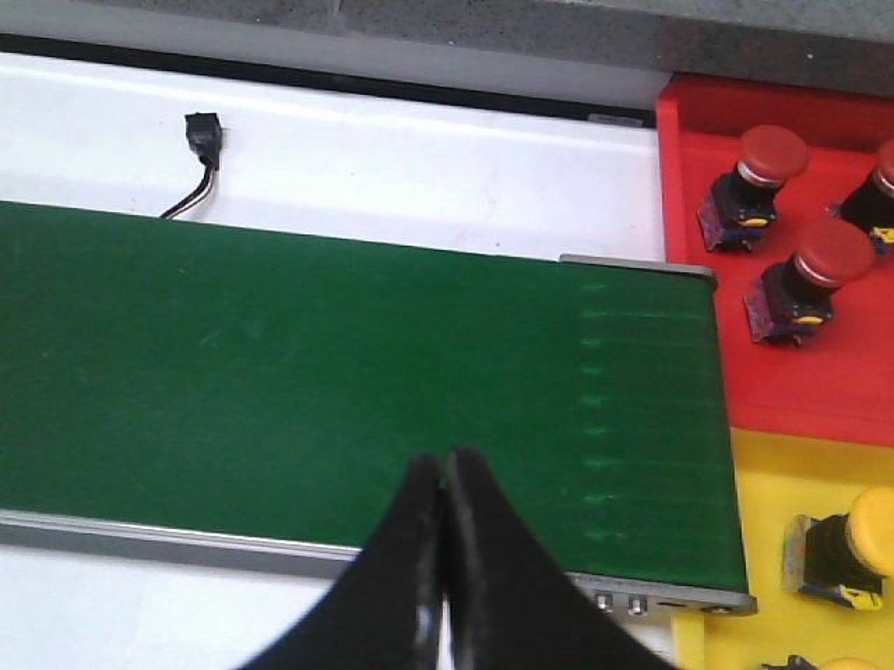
[request] Which vertical line of a 3x3 composition grid lies closer to the red button at <771, 150>: left or right?
[reply] Right
[request] Reading the photo row by row from the bottom, which of the red button at <771, 150> or the yellow button at <870, 522> would you reach first?
[reply] The yellow button
[request] Which side, right or left, should the arm veer to avoid clipping the yellow button at <870, 522>?
[reply] Left
